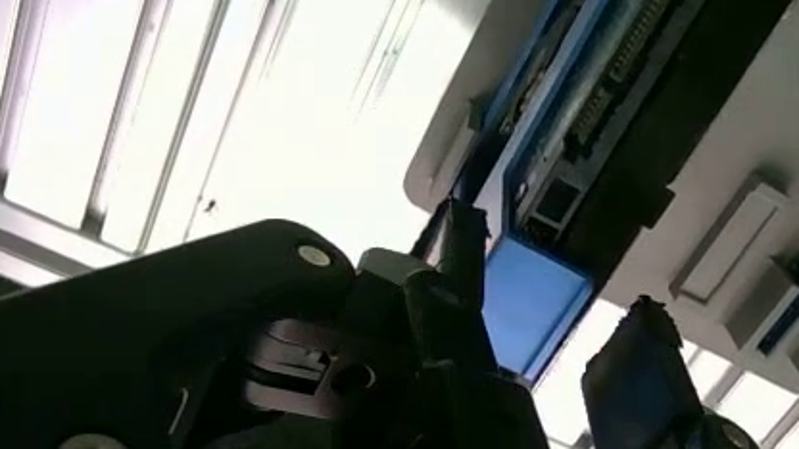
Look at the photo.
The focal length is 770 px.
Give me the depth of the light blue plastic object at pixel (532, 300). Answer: 6.0 inches
